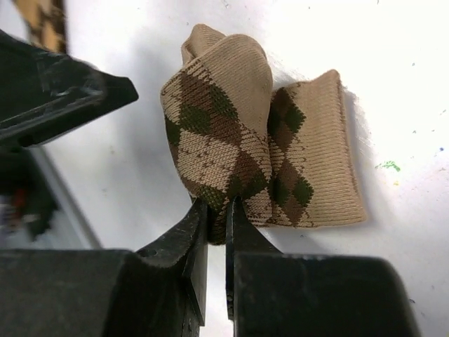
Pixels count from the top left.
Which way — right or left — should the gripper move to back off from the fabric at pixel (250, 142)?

left

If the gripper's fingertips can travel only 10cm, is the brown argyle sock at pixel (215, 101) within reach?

yes

